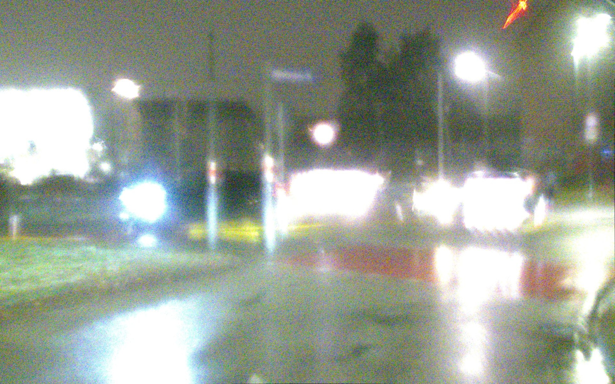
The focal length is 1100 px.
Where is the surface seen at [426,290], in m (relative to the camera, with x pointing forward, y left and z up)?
(13.87, -1.53, -1.29)

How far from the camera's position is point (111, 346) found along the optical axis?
9.42 meters

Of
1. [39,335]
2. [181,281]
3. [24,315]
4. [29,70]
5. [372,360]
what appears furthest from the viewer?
[181,281]

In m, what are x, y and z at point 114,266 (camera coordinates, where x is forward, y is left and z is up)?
(15.21, 2.65, -1.08)

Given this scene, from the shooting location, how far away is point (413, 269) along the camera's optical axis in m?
16.7

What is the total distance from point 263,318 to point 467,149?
19.3 meters

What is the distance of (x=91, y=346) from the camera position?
9850mm

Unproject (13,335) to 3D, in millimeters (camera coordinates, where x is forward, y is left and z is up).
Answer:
(10350, 2754, -1378)

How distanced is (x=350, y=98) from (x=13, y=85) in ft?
82.9

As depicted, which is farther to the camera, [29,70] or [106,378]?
[29,70]

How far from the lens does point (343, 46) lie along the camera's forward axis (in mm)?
37526

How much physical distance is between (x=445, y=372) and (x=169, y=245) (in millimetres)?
11829

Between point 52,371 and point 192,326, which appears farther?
point 192,326

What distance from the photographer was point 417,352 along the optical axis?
9.30 m

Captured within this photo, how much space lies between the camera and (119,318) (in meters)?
11.6

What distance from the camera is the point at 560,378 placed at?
8087 mm

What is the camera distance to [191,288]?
14.1 metres

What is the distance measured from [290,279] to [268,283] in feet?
2.62

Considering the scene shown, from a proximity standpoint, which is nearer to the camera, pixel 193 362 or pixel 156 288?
pixel 193 362

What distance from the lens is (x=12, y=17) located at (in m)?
12.9

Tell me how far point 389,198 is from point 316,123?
90.0ft

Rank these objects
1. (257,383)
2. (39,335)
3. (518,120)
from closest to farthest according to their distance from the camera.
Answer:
(257,383), (39,335), (518,120)

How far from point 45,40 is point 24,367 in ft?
17.8
